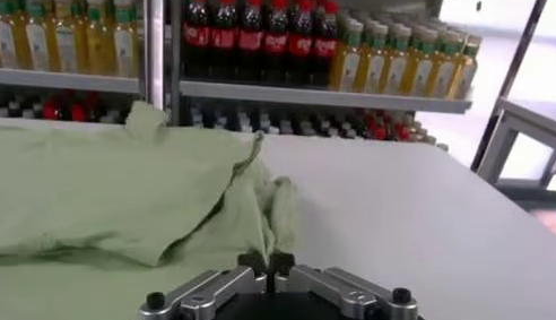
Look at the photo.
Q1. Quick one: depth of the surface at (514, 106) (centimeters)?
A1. 96.1 centimeters

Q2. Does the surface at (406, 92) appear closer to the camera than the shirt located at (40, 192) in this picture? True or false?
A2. false

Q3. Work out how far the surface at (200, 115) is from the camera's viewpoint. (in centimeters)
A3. 121.4 centimeters

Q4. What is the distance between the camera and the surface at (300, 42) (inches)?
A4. 40.8 inches

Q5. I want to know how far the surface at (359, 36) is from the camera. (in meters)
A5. 1.063 meters

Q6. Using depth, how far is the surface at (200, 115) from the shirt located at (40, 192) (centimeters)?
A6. 89.8 centimeters

